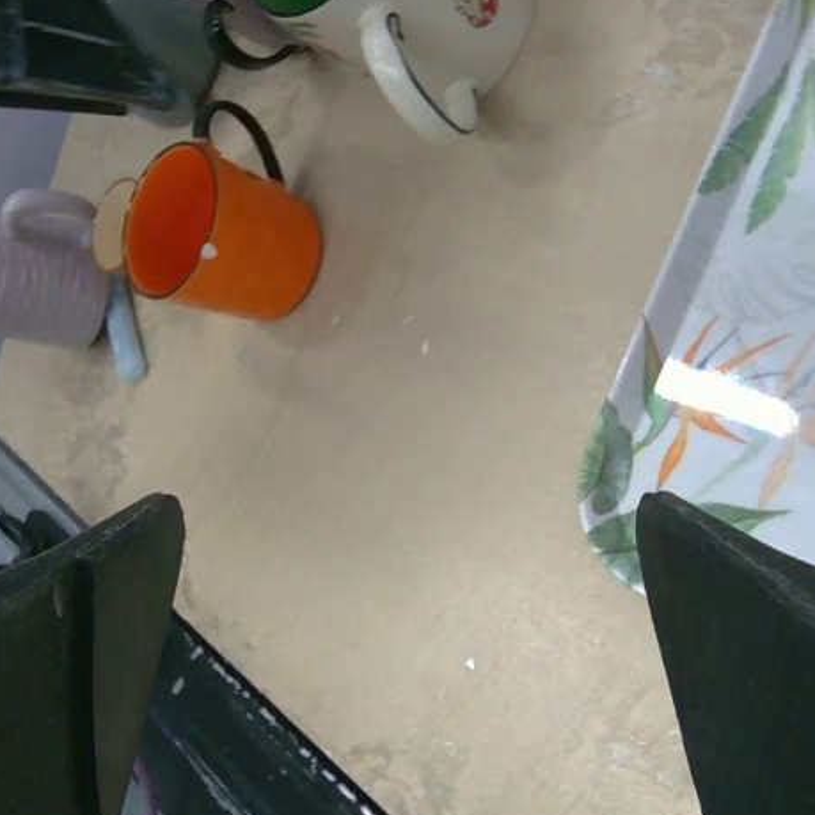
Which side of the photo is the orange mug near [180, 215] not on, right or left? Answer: Right.
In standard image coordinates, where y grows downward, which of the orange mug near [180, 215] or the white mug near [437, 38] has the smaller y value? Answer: The white mug.
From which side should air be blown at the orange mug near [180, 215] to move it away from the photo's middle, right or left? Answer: Right.
